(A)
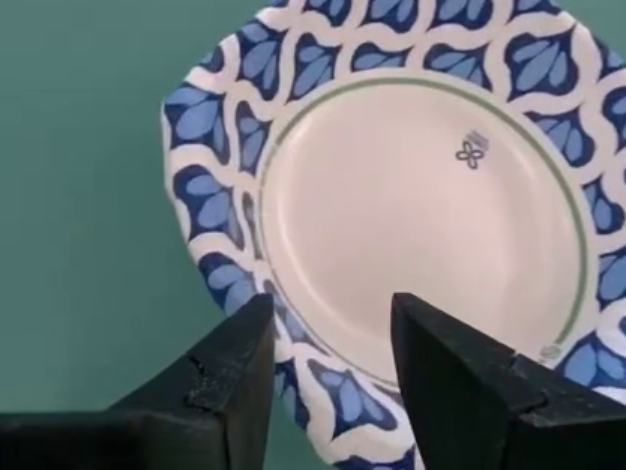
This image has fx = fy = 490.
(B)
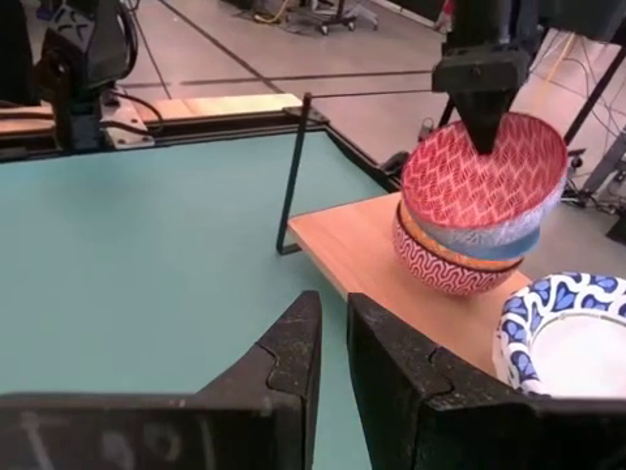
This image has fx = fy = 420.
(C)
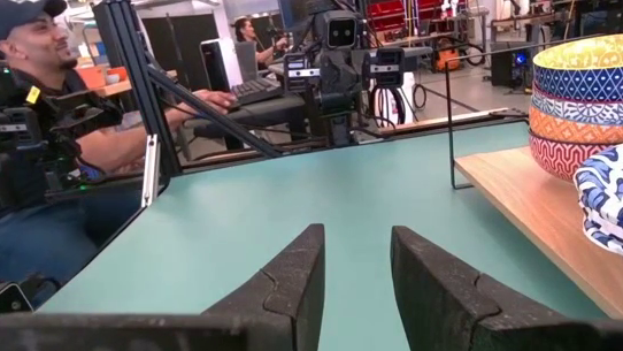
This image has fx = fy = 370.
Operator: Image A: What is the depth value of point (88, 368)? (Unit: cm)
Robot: 15.6
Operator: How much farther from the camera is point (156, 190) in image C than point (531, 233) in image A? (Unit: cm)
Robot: 51.7
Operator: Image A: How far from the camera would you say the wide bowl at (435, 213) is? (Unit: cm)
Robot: 19.1
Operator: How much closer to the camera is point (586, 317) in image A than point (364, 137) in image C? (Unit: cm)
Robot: 62.7
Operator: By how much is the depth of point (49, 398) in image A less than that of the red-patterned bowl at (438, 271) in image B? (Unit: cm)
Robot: 22.0
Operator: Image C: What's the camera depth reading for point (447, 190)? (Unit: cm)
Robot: 53.7
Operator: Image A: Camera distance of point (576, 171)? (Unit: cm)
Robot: 18.7
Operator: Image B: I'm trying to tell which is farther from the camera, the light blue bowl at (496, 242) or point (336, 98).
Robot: point (336, 98)
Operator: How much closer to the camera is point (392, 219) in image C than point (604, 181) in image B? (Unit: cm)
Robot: 264.6
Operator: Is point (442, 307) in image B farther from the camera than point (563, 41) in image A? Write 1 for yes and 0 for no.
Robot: 1
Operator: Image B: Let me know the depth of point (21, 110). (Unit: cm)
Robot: 55.1
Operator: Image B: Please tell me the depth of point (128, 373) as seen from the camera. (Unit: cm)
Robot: 32.7
